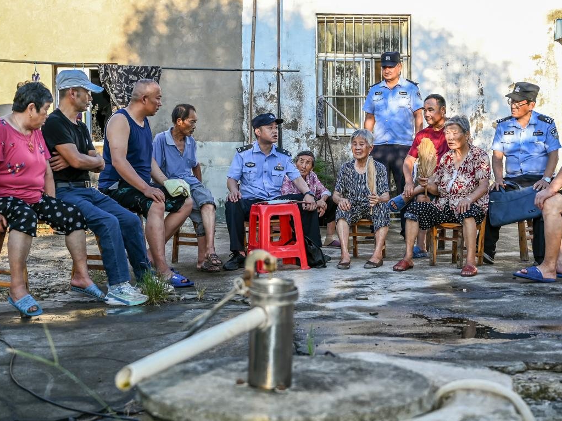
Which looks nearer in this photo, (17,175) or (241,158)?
(17,175)

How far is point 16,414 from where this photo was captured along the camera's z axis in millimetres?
2947

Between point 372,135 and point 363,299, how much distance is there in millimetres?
2661

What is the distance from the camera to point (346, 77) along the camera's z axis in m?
12.2

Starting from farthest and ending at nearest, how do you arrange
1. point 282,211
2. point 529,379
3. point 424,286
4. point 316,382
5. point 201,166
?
point 201,166
point 282,211
point 424,286
point 529,379
point 316,382

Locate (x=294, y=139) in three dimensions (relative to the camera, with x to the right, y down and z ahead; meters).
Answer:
(0.21, -1.14, 12.04)

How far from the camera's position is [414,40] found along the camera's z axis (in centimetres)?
1196

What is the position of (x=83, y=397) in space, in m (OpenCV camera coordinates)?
(-0.83, 0.79, 3.17)

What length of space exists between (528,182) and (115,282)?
4.15 meters

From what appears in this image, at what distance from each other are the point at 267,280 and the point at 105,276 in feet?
15.7

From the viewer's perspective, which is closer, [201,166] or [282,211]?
[282,211]

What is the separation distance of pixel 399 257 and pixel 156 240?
9.23 ft

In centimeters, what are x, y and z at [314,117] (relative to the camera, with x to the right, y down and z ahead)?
(54, -149, 1201)

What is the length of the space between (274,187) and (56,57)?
238 inches

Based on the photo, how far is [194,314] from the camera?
15.9 ft

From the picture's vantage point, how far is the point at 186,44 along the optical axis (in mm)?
11984

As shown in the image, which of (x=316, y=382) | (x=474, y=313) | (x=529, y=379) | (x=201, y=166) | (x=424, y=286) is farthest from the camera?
(x=201, y=166)

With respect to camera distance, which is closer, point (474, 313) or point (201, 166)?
point (474, 313)

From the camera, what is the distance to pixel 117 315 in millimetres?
4919

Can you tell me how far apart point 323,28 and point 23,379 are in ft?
31.6

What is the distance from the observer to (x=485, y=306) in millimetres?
5062

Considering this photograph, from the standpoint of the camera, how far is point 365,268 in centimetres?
693

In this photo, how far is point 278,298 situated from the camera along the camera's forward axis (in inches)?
80.0
